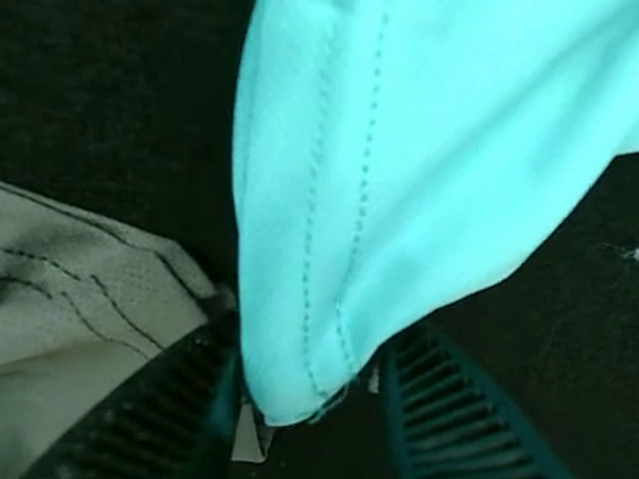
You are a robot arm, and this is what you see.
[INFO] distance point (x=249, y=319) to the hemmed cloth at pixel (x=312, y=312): 0.012 m.
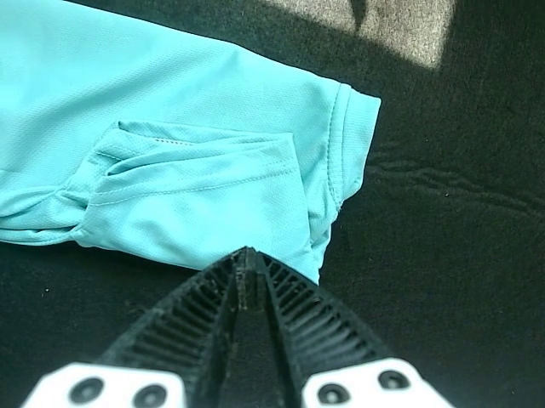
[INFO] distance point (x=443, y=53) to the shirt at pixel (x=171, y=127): 0.187 m.
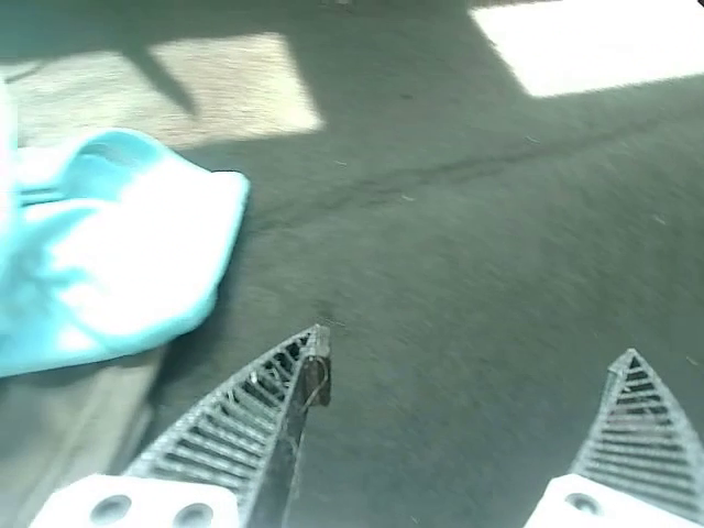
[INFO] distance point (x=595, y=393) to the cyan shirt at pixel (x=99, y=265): 0.216 m.
